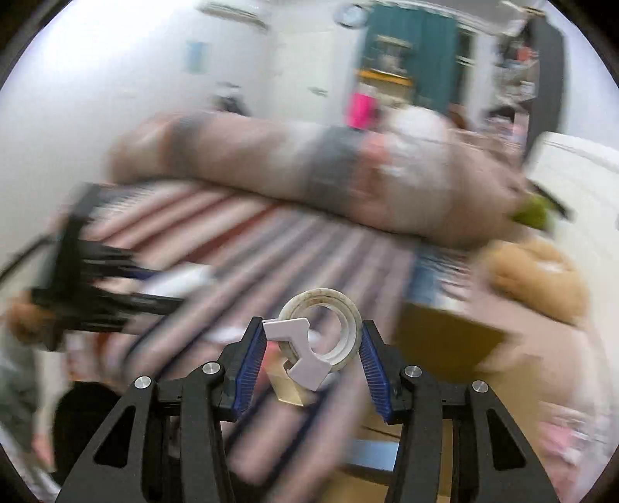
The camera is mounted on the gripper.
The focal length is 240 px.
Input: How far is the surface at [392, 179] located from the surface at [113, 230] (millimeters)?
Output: around 773 millimeters
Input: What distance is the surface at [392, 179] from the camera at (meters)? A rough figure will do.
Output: around 0.54 meters
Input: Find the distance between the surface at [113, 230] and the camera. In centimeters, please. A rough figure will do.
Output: around 50 centimeters
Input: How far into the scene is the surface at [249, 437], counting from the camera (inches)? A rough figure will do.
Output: around 9 inches
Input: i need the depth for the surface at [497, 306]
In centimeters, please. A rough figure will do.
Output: around 35 centimeters
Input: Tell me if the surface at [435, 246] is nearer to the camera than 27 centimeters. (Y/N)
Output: N
